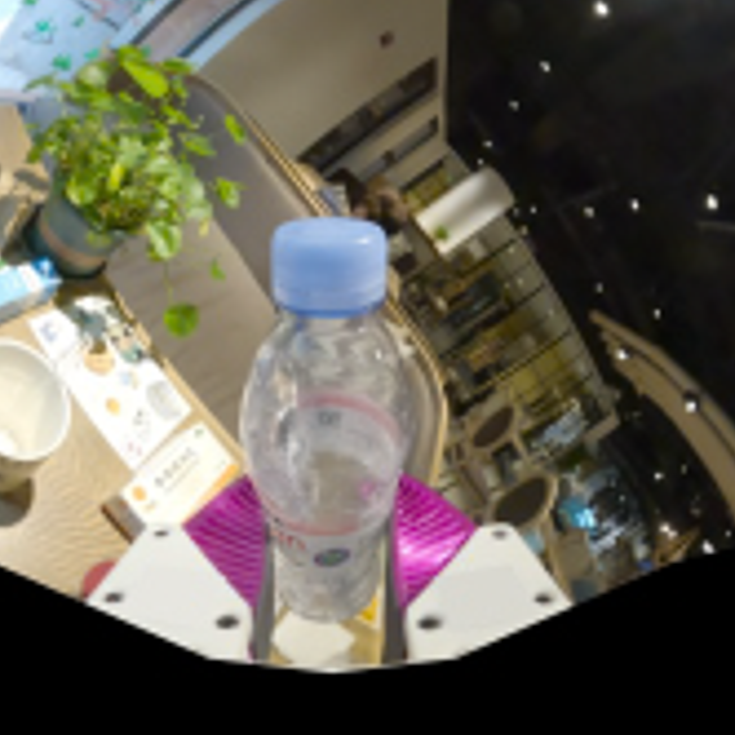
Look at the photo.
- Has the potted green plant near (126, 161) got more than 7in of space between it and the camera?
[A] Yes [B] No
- A
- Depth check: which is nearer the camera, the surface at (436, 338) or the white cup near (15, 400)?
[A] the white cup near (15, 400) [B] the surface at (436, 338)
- A
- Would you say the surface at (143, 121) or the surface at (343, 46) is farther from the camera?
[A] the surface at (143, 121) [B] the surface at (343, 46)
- B
